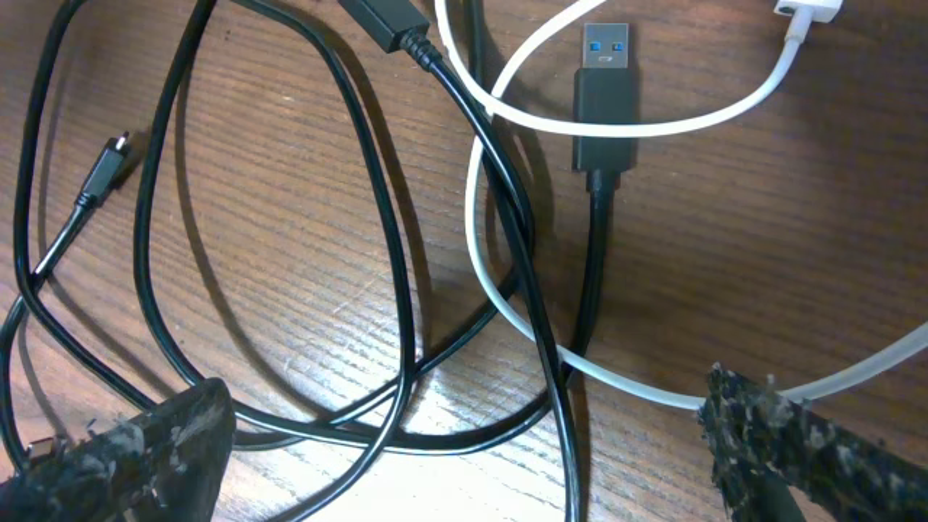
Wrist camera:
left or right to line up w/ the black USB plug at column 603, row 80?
To line up with the black USB plug at column 603, row 80, the gripper must shift right.
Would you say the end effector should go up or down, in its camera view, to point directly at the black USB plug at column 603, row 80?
For the fingers to point right at the black USB plug at column 603, row 80, the wrist-cam view says move up.
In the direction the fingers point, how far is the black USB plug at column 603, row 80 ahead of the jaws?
Only counting the approach direction, the black USB plug at column 603, row 80 is forward of the fingertip plane by 64 millimeters.
